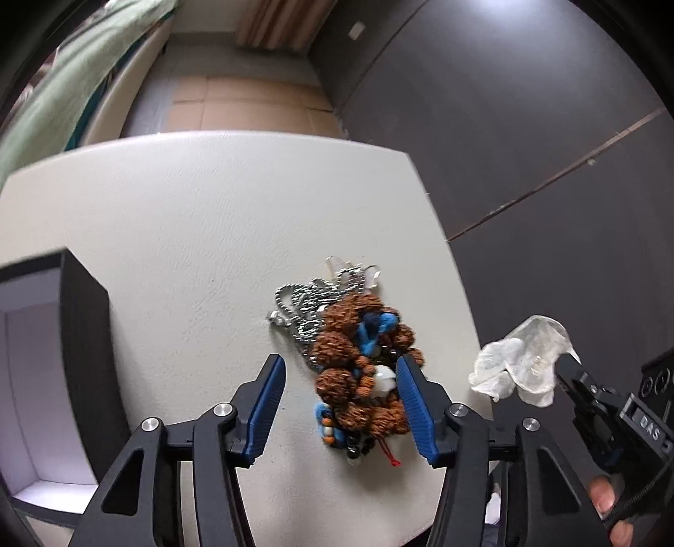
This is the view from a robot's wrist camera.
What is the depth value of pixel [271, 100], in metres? 0.806m.
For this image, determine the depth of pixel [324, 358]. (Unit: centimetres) 12.2cm.
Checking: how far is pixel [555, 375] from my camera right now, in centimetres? 13.1cm.
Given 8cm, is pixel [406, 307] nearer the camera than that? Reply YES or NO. NO.
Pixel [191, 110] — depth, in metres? 0.637m.
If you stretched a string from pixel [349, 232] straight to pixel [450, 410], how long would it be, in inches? 5.8in.
